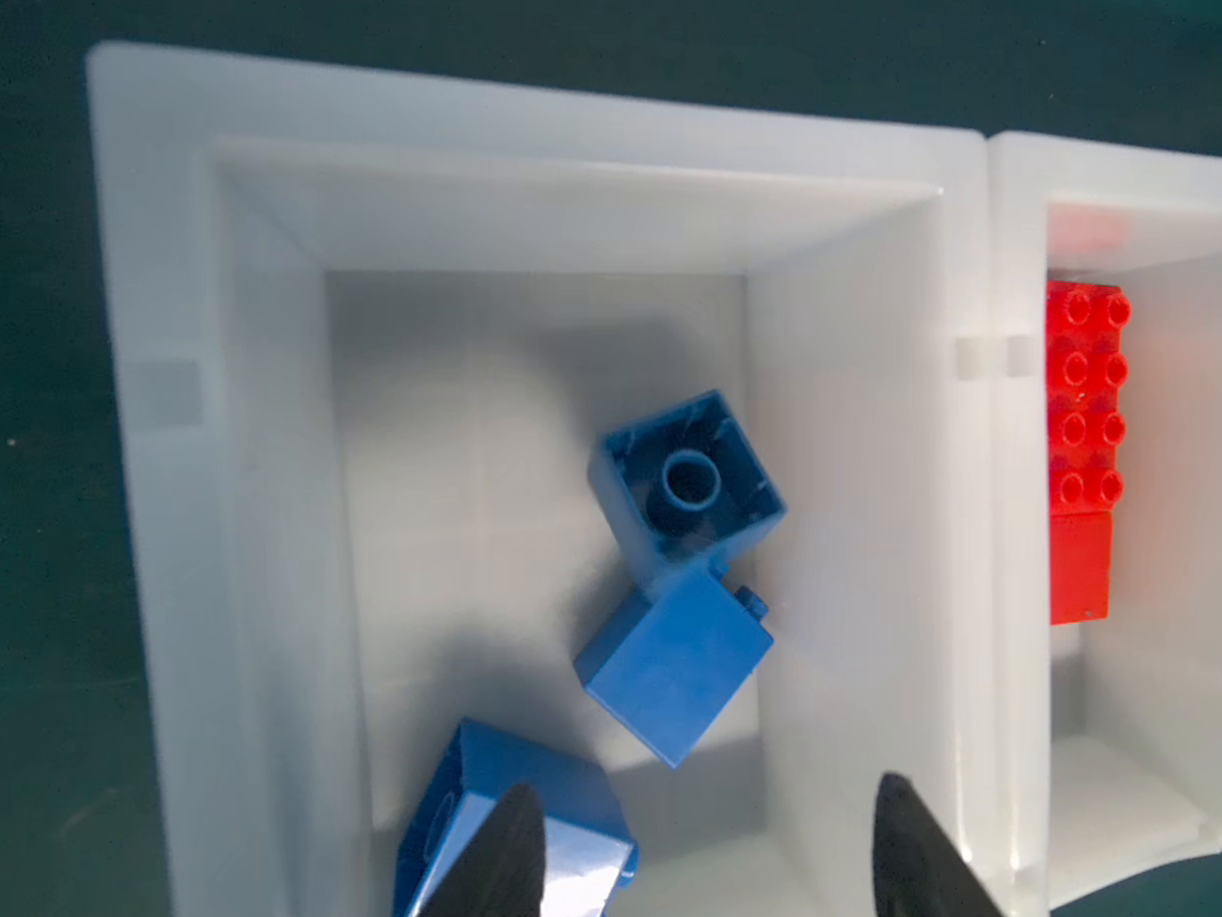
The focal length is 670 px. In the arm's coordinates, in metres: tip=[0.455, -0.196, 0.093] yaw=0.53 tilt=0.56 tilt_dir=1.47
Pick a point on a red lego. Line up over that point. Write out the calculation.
Red lego: at (1089, 311)
Where the gripper would land: (590, 610)
Offset right in the picture ≈ 0.139 m
Offset up in the picture ≈ 0.071 m
Picture right, in the arm's axes = (cos(yaw), sin(yaw)) = (cos(0.53), sin(0.53)) = (0.863, 0.506)
Picture up, in the arm's axes = (-sin(yaw), cos(yaw)) = (-0.506, 0.863)
Move = offset right × picture right + offset up × picture up = 0.139 × (0.863, 0.506) + 0.071 × (-0.506, 0.863) = (0.084, 0.132) m
Target = tip + move = (0.455, -0.196) + (0.084, 0.132) = (0.539, -0.064) m
Length of the move = √(0.084² + 0.132²) = 0.156 m
Lined up before moving (within 0.02 m)? 0.156 ≥ 0.02, so no
